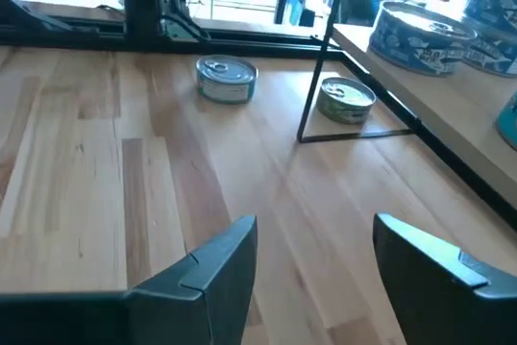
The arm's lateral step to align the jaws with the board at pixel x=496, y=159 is 11.1 centimetres right.
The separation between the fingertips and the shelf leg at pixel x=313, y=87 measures 28.3 centimetres.
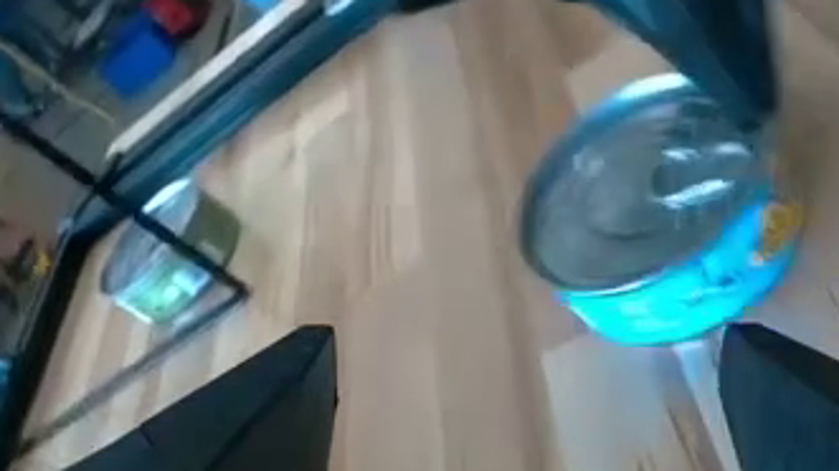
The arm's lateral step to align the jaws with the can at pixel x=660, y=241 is 4.3 centimetres right.
